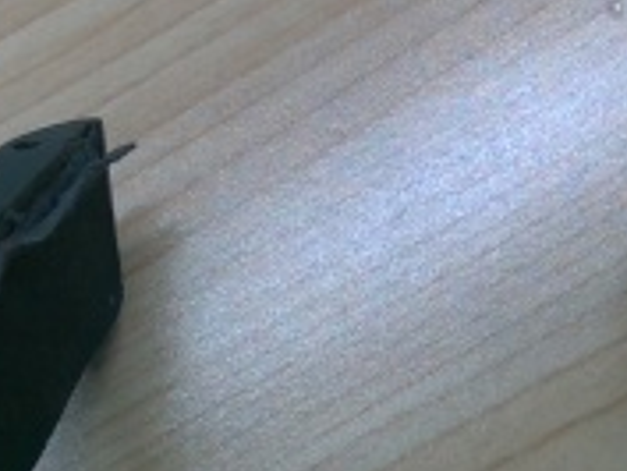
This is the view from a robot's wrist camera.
**Question:** Find the distance between the spot at pixel 1,412 and the camera. Measure in centimetres. Number only.
**Answer:** 6.7

**Question:** Find the distance between the spot at pixel 132,253 and the camera. Measure in centimetres. Number only.
**Answer:** 10.8

**Question:** Give me the direct distance from the spot at pixel 338,246 to the spot at pixel 433,15. Measure in centimetres. Number only.
**Answer:** 4.2

**Question:** How far off is the spot at pixel 1,412 from the spot at pixel 593,324, in centimetres? Number only.
**Answer:** 7.2

**Question:** What depth would a depth sensor at the camera report for the spot at pixel 433,15, in centimetres? Number only.
**Answer:** 12.0

